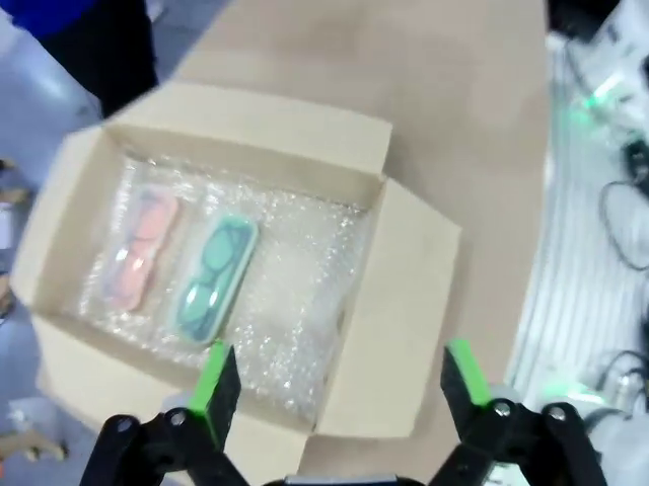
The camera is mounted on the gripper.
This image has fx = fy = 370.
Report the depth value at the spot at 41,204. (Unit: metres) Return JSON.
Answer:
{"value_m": 0.376}
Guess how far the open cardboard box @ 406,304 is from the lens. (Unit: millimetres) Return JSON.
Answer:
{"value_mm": 360}
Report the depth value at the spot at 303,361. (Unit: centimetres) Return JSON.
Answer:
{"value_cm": 39.1}
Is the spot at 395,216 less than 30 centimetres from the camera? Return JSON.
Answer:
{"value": false}
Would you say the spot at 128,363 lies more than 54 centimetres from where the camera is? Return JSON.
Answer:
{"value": false}
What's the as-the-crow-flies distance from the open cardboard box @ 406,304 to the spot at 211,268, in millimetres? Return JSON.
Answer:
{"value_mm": 223}
